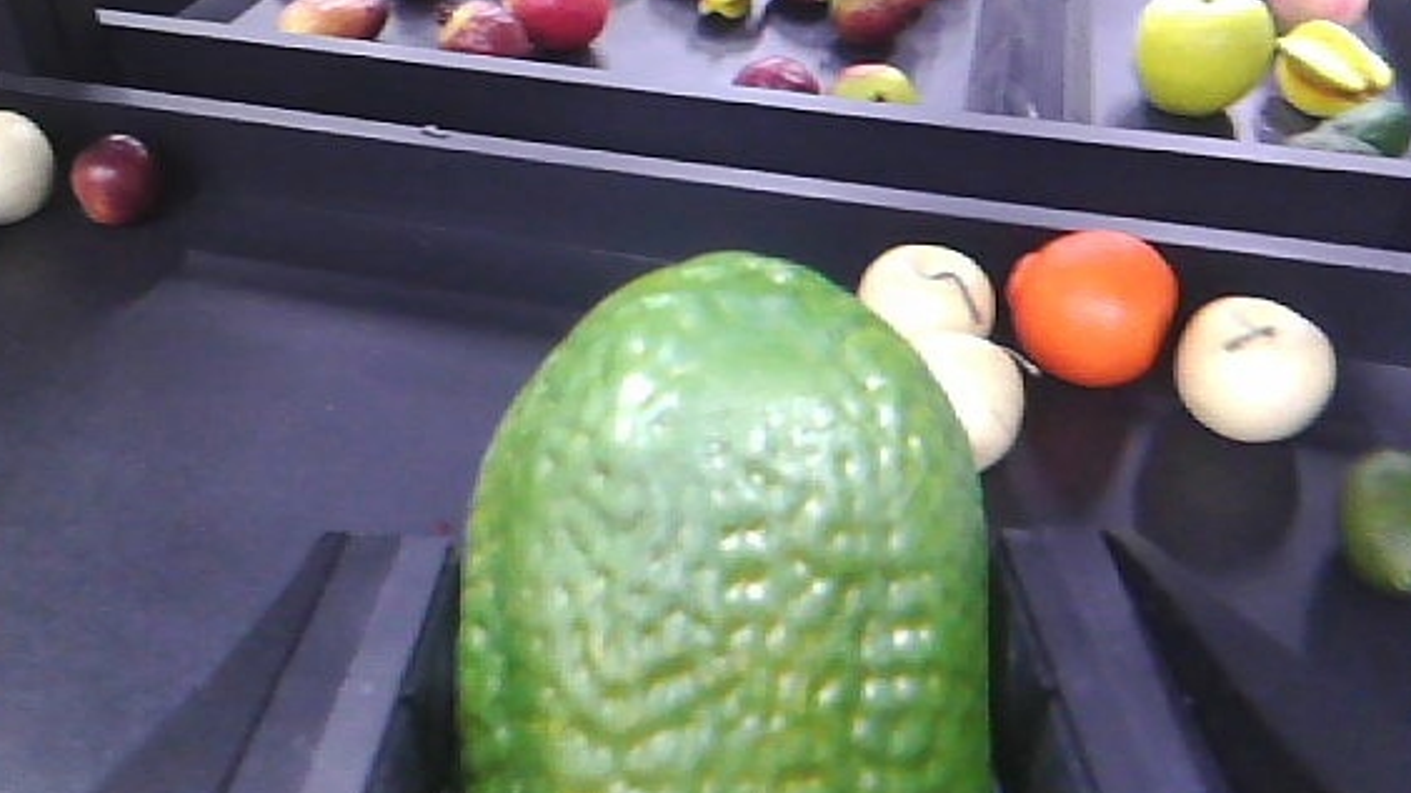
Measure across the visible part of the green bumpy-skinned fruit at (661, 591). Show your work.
Physical size ≈ 4.8 cm
Opposite edges: (461, 591), (986, 591)
Size in pixels = 986 - 461 = 525 px
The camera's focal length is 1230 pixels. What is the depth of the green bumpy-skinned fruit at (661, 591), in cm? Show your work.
Distance from the camera = focal length * physical size / size in pixels = 1230 * 4.8 / 525 = 11.2 cm
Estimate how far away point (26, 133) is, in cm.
90.6
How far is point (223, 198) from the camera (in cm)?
95.4
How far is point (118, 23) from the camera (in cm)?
103.5
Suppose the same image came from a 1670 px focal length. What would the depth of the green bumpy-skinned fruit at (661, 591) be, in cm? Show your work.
Distance from the camera = focal length * physical size / size in pixels = 1670 * 4.8 / 525 = 15.3 cm
